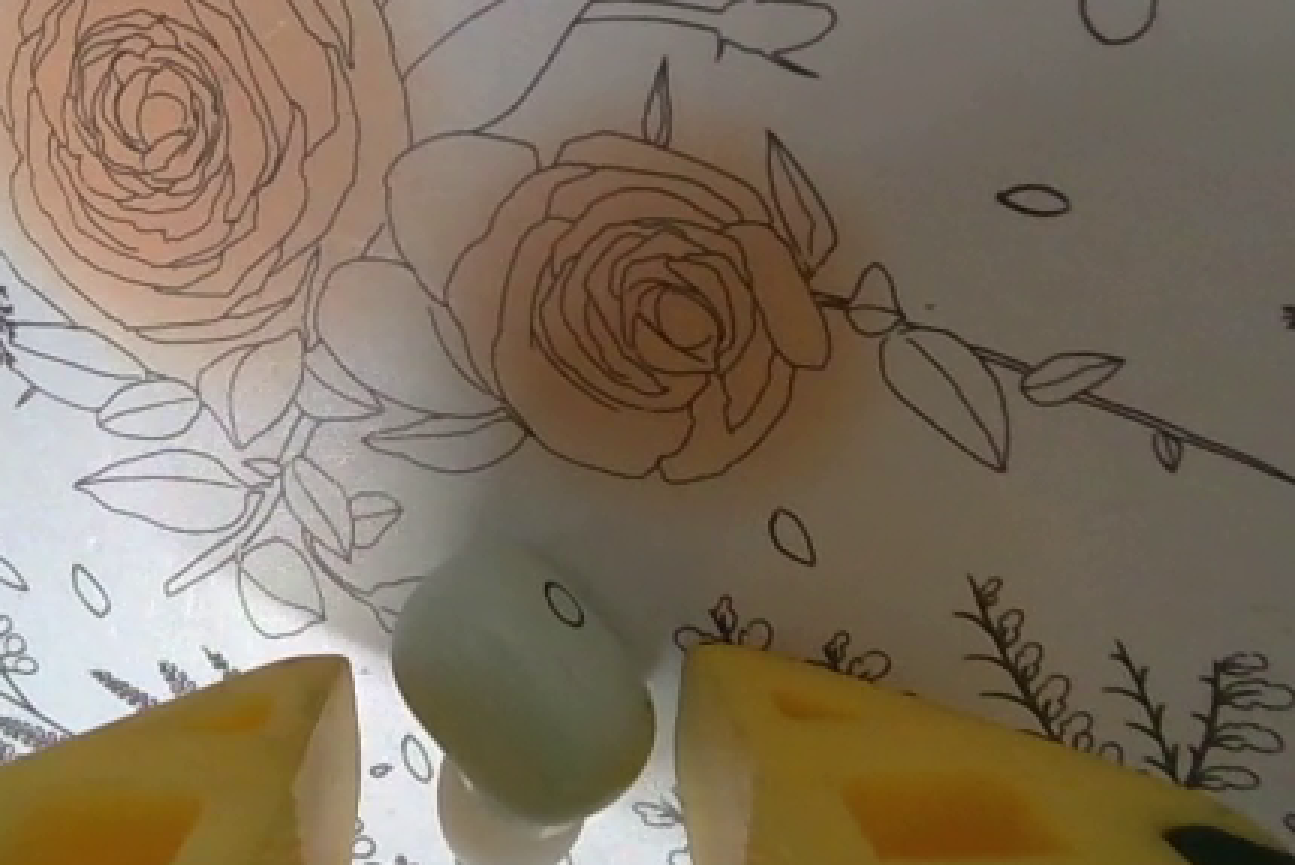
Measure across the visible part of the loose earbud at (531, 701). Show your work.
True size ≈ 1.7 cm
Opposite edges: (431, 734), (638, 667)
Size in pixels = √((638 - 431)² + (734 - 667)²) = 218 px
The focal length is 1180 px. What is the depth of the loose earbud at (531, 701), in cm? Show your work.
Depth = focal length × true size / size in pixels = 1180 × 1.7 / 218 = 9.2 cm
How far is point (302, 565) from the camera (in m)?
0.10
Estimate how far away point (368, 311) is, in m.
0.10
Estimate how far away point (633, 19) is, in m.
0.08
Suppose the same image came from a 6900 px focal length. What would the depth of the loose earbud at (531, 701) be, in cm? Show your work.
Depth = focal length × true size / size in pixels = 6900 × 1.7 / 218 = 53.8 cm
